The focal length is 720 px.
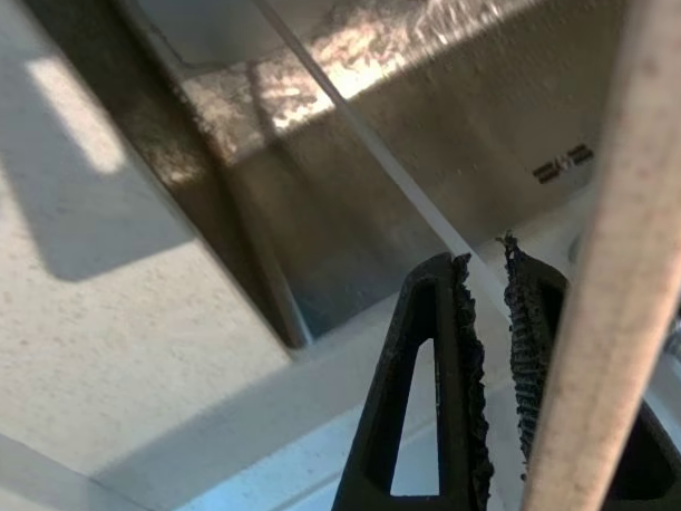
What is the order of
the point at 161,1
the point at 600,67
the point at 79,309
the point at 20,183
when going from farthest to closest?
the point at 600,67 → the point at 161,1 → the point at 79,309 → the point at 20,183

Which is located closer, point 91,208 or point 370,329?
point 91,208

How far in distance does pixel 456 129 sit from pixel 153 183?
307mm

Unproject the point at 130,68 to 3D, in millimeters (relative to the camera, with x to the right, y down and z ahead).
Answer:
(-127, -114, 464)

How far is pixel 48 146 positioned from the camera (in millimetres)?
319

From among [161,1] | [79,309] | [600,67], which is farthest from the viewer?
[600,67]

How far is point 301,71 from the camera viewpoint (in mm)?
605

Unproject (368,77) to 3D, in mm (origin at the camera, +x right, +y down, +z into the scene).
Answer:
(25, -152, 630)

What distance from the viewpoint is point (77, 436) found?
462 mm

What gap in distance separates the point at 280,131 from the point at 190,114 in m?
0.08

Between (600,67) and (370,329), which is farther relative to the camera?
(600,67)

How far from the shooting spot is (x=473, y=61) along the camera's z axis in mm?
625

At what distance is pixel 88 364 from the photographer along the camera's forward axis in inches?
16.60

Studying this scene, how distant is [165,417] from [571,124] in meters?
0.38

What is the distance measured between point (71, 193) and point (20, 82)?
5.9 centimetres

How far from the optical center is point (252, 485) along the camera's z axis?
0.57m

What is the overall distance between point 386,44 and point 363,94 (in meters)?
0.05

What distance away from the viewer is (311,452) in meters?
0.58

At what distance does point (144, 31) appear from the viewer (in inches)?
20.67

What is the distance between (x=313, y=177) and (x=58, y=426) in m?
0.28

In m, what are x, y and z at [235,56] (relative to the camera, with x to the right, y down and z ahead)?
(-0.079, -0.152, 0.574)

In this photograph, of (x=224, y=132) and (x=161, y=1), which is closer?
(x=161, y=1)

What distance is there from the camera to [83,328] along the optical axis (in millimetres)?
401
